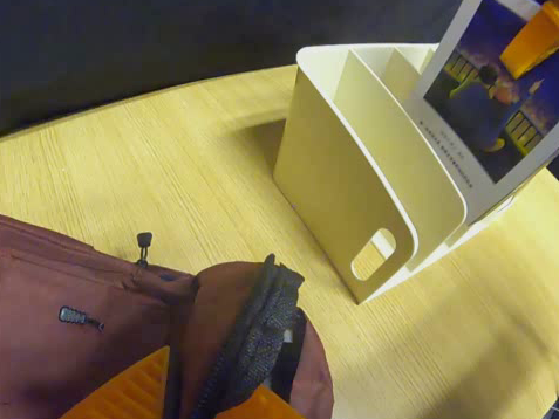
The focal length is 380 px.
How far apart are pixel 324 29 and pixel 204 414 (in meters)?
0.609

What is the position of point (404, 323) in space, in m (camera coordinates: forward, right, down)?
(0.414, 0.157, 0.150)

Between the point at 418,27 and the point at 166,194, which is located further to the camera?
the point at 418,27

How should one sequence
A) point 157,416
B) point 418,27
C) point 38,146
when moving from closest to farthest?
point 157,416
point 38,146
point 418,27

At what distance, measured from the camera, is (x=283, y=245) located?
44.1 centimetres

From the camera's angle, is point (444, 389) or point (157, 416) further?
point (444, 389)

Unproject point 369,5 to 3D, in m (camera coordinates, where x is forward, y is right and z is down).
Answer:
(0.524, 0.174, -0.372)

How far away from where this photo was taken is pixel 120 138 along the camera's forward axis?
1.592ft

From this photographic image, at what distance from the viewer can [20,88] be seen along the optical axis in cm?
35.8

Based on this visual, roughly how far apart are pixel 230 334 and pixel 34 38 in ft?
1.333

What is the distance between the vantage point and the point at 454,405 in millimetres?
361

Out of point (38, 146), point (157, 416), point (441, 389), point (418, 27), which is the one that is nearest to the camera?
point (157, 416)

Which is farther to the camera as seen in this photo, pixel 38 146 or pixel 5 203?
pixel 38 146

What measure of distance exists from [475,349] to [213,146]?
0.477 m

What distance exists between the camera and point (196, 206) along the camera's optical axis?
447 millimetres

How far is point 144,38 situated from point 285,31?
222 mm

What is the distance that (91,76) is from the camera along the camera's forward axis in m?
0.412

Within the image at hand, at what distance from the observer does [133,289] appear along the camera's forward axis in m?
0.285

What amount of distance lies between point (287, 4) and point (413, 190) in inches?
12.97

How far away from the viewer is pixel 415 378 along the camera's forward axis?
1.224 ft

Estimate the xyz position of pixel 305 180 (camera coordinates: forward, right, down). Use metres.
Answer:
(0.438, 0.031, -0.038)

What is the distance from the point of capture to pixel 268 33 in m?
0.505

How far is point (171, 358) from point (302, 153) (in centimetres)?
33.2
